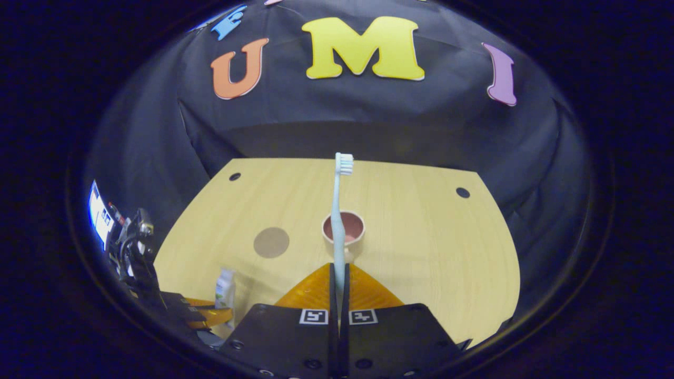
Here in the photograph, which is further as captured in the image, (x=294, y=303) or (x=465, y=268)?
(x=465, y=268)

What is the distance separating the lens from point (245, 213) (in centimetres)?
45.4

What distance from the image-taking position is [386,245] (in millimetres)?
358

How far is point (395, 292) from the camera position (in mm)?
264

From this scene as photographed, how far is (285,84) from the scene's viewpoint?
446 millimetres

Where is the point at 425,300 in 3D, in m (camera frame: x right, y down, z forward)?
(0.175, 0.240, 0.236)

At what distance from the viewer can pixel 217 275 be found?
290 millimetres

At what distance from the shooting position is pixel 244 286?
0.910ft

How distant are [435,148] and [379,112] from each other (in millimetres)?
238

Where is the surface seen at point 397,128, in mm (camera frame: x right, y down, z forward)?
(193, -239, 483)

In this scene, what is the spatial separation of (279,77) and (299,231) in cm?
56.9

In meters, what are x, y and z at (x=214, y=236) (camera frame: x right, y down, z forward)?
(-0.358, 0.141, 0.382)

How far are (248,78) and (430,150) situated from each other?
745mm

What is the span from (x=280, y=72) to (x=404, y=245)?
27.55 inches

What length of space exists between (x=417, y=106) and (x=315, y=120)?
0.340 m

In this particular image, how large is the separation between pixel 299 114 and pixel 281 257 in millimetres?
505

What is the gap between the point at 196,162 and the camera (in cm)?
66.5

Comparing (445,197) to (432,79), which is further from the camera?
(445,197)

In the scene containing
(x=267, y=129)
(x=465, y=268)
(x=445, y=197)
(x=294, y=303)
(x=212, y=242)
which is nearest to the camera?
(x=294, y=303)

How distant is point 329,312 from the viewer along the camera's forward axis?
2.77 inches

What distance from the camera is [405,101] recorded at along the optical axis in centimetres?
40.7

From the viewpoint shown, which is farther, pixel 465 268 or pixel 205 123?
pixel 205 123

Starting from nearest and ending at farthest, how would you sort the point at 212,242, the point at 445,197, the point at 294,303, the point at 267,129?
1. the point at 294,303
2. the point at 212,242
3. the point at 445,197
4. the point at 267,129
